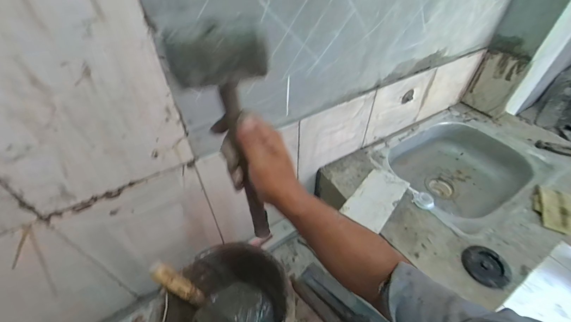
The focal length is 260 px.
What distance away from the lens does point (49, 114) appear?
0.346 meters

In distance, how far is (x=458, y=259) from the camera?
1.923 ft

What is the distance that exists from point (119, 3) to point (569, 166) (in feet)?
3.953

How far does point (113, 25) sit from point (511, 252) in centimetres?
88.0

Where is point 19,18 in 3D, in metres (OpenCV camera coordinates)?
(-0.284, -0.151, 0.279)

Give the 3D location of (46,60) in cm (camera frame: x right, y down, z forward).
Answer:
(-28.4, -11.9, 31.1)

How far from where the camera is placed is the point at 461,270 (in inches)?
22.49

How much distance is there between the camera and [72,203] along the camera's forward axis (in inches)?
17.17

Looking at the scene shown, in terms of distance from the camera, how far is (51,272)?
1.666 feet

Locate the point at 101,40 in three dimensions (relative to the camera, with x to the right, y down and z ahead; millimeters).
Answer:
(-230, -151, 327)

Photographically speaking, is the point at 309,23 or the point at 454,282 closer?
the point at 309,23

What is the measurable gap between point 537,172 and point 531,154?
0.060 meters

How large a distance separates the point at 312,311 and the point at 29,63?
0.739 metres

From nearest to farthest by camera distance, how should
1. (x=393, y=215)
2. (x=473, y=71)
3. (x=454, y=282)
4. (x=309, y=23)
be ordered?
(x=309, y=23) < (x=454, y=282) < (x=393, y=215) < (x=473, y=71)

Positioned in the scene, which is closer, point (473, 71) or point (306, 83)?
point (306, 83)

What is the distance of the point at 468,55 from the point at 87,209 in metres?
1.116

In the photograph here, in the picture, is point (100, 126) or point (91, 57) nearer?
point (91, 57)

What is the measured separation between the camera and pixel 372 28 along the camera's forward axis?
0.590 metres

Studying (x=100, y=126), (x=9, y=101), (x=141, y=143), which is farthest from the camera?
(x=141, y=143)

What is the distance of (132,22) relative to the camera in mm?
332

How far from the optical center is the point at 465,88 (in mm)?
995

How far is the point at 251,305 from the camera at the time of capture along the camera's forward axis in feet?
2.152

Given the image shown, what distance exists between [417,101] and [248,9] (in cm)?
66.6
